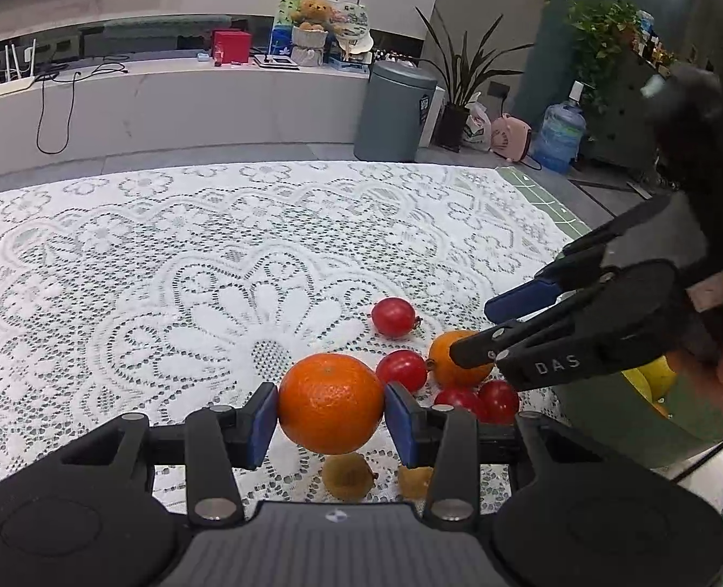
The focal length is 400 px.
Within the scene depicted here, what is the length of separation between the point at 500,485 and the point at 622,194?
2.894m

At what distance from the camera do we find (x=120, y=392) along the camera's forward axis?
0.679 ft

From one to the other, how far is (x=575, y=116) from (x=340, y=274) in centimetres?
233.5

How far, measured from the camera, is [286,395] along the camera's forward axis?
14.1 centimetres

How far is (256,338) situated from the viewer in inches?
10.37

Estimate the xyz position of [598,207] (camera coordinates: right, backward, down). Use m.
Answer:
(1.331, -1.937, -0.476)

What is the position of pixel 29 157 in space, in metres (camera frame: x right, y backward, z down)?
(-1.191, -1.025, -0.502)

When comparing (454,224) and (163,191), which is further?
(454,224)

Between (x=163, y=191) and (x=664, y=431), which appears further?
(x=163, y=191)

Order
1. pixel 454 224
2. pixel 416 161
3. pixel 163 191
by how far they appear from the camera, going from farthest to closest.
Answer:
1. pixel 416 161
2. pixel 454 224
3. pixel 163 191

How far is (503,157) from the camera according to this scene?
2064 millimetres

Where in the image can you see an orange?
(330,402)

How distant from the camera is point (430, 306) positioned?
0.334 metres

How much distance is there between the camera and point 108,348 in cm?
22.7

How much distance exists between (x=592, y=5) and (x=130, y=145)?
2738 mm

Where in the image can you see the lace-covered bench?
(116, 259)

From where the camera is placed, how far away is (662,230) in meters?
0.142

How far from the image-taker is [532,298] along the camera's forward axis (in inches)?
9.24

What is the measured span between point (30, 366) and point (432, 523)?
269mm
